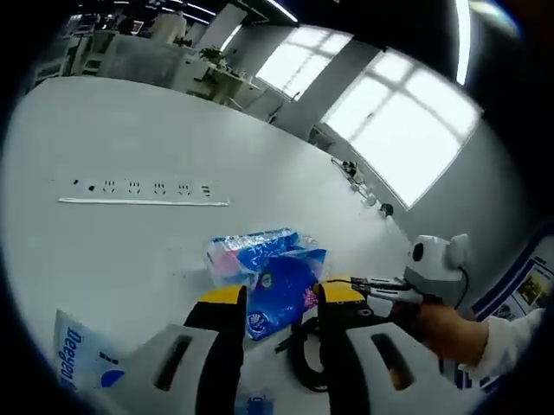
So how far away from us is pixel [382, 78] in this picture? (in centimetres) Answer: 182.0 cm
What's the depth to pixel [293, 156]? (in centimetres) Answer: 75.4 cm
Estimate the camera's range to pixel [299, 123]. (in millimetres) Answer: 1339 mm
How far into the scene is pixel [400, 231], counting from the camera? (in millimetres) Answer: 1306 mm
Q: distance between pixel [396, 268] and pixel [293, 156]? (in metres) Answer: 0.657 m
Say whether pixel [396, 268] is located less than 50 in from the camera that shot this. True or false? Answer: true
